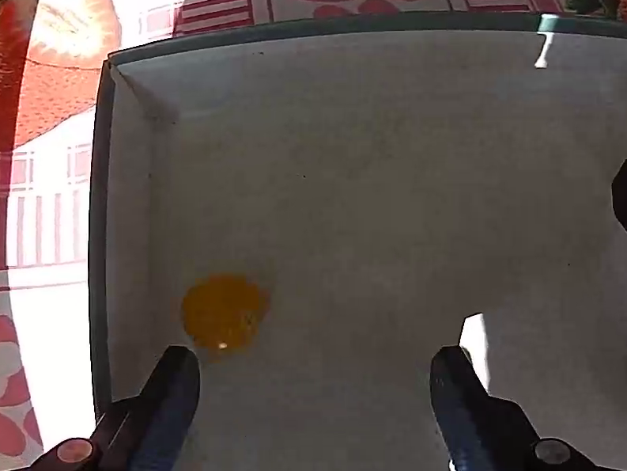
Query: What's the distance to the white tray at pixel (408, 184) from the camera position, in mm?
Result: Close to 141 mm.
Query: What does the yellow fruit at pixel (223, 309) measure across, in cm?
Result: 2.3 cm, roughly.
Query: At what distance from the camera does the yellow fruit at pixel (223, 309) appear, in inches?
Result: About 5.0 in.
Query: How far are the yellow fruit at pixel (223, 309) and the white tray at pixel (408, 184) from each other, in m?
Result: ~0.064 m
